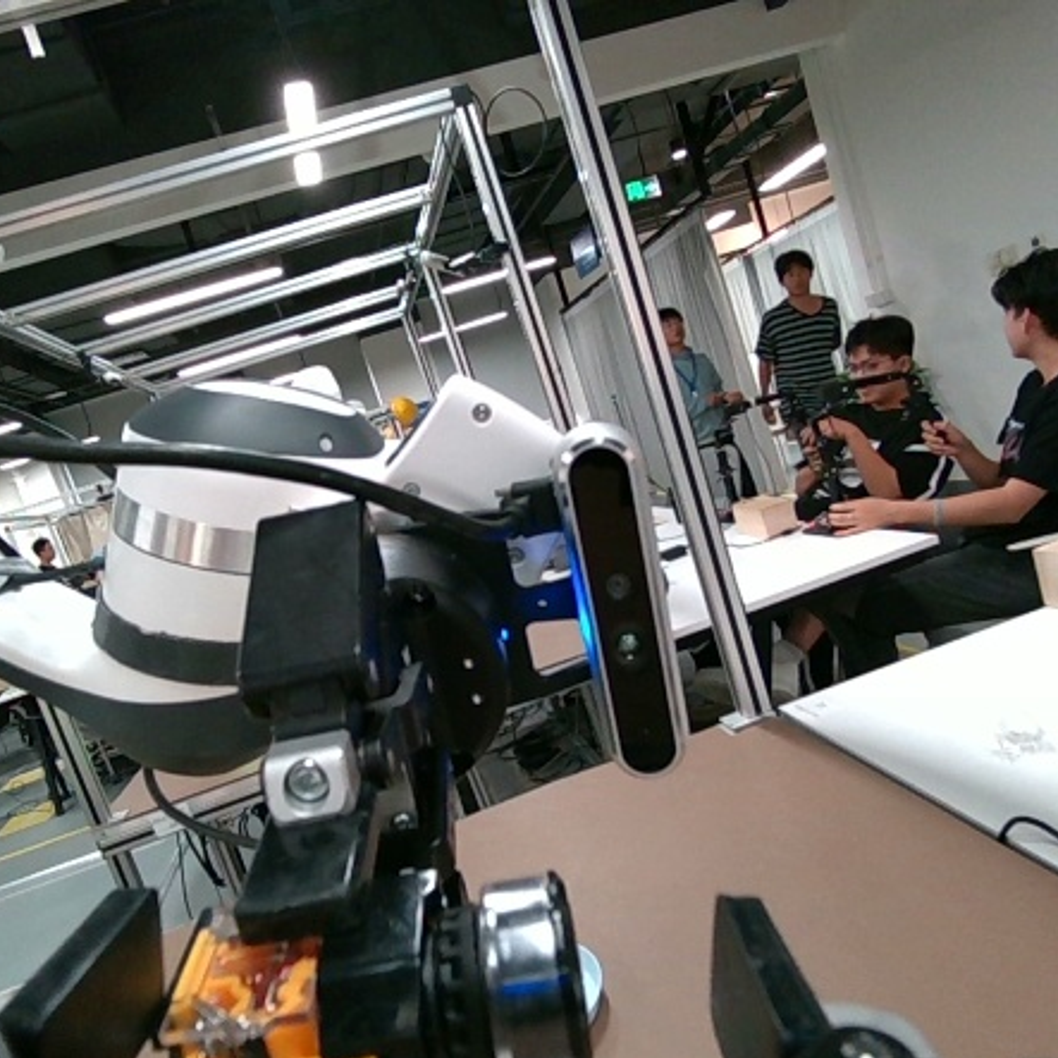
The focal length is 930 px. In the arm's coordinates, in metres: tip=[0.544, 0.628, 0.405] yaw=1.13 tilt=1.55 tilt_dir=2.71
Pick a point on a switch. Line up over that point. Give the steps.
Switch: at (383, 1004)
Spot straight below the gripper: (501, 1055)
Gap right in the image ≈ -0.017 m
Gap up in the image ≈ 0.001 m
Image right, in the arm's axes = (cos(yaw), sin(yaw)) = (cos(1.13), sin(1.13)) = (0.427, 0.904)
Image up, in the arm's axes = (-sin(yaw), cos(yaw)) = (-0.904, 0.427)
Move = gap right × image right + gap up × image up = -0.017 × (0.427, 0.904) + 0.001 × (-0.904, 0.427) = (-0.008, -0.015) m
Goal = tip + move = (0.544, 0.628) + (-0.008, -0.015) = (0.536, 0.613) m
Length of the move = √((-0.008)² + (-0.015)²) = 0.017 m
Lined up before moving (within 0.02 m)? 0.017 < 0.02, so yes
